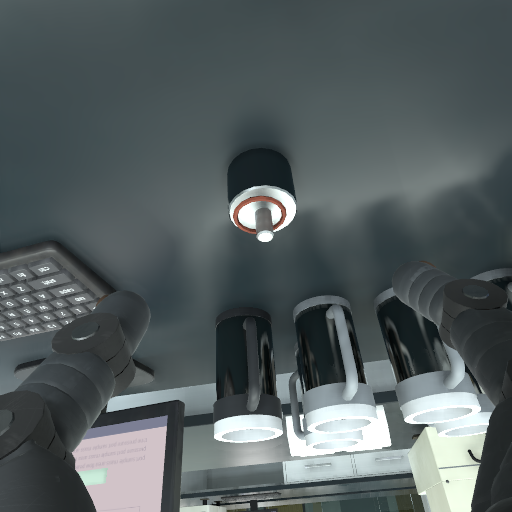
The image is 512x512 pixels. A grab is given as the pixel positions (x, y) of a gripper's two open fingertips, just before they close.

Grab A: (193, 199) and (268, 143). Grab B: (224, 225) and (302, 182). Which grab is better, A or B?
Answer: B

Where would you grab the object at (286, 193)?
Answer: [[215, 210], [310, 200]]

